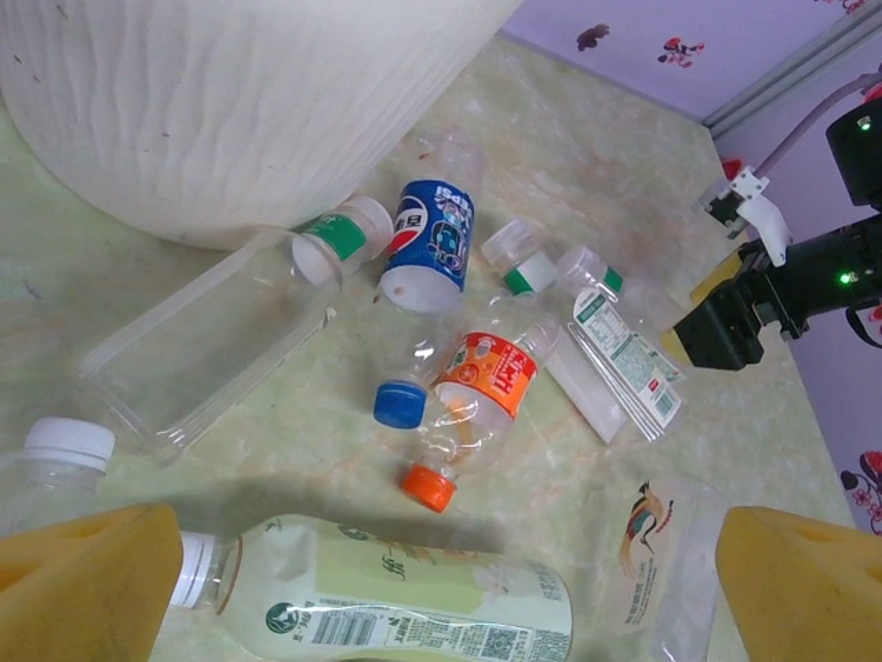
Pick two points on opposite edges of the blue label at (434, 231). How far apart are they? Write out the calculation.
Real size ≈ 5.3 cm
Edges: (396, 224), (470, 239)
Size in pixels = √((470 − 396)² + (239 − 224)²) = 76 px
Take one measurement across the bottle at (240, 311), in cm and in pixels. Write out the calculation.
Real size ≈ 6.4 cm
Edges: (208, 272), (280, 361)
Size in pixels = √((280 − 208)² + (361 − 272)²) = 114 px
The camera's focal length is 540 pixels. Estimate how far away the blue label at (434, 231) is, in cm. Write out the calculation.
Depth = focal length × real size ÷ size in pixels = 540 × 5.3 ÷ 76 = 37.7 cm
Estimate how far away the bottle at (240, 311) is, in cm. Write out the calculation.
Depth = focal length × real size ÷ size in pixels = 540 × 6.4 ÷ 114 = 30.3 cm
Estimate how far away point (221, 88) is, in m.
0.205
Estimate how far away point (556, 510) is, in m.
0.404
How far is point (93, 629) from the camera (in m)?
0.073
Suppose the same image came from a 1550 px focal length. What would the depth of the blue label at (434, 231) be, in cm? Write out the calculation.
Depth = focal length × real size ÷ size in pixels = 1550 × 5.3 ÷ 76 = 108.1 cm
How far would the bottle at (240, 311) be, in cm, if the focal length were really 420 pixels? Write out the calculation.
Depth = focal length × real size ÷ size in pixels = 420 × 6.4 ÷ 114 = 23.6 cm
